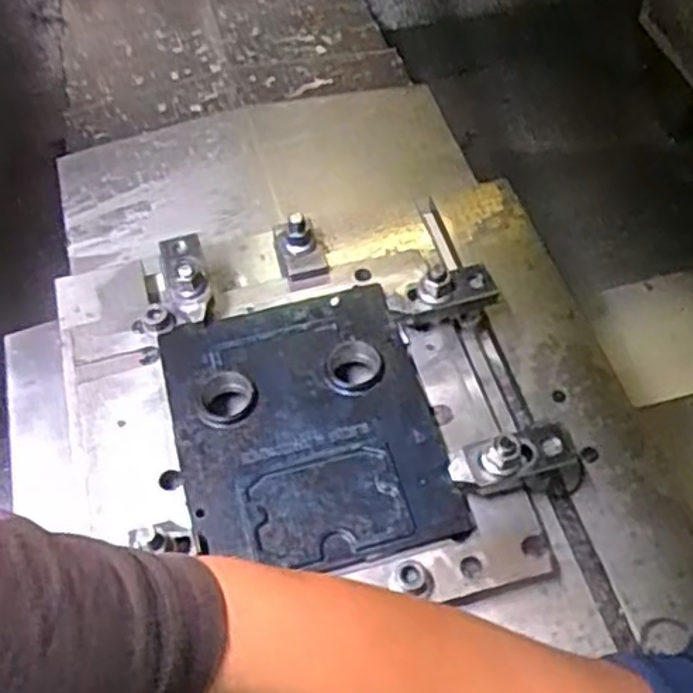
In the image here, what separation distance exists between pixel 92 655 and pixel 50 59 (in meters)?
1.33

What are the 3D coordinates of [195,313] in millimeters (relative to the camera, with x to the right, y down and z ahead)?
(-137, -30, 735)

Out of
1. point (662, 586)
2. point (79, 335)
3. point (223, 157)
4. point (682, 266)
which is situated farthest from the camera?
point (682, 266)

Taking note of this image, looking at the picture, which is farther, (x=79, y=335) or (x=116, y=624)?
(x=79, y=335)

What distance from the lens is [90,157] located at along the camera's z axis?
102.1 centimetres

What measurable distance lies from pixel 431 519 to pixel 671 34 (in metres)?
1.15

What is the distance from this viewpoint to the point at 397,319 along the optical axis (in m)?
0.74

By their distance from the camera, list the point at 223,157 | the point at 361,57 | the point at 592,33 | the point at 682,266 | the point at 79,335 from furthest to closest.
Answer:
the point at 592,33 → the point at 682,266 → the point at 361,57 → the point at 223,157 → the point at 79,335

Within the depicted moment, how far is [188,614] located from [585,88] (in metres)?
1.50

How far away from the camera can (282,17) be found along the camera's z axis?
116.2 centimetres

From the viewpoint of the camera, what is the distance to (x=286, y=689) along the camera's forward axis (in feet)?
0.91

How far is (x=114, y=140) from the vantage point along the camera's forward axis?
1.03 metres

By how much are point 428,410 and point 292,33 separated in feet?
2.15

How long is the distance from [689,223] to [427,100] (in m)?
0.60

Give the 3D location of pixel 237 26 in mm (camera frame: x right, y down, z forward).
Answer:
(-158, -462, 1169)

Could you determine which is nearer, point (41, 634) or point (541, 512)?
point (41, 634)

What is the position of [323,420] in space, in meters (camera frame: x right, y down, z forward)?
(-0.019, 0.062, 0.682)

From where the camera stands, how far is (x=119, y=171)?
100.3 centimetres

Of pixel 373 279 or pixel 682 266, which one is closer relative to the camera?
pixel 373 279

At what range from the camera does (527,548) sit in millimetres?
643

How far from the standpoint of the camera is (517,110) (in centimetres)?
158.7

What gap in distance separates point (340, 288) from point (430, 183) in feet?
0.87

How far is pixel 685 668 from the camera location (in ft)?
1.27
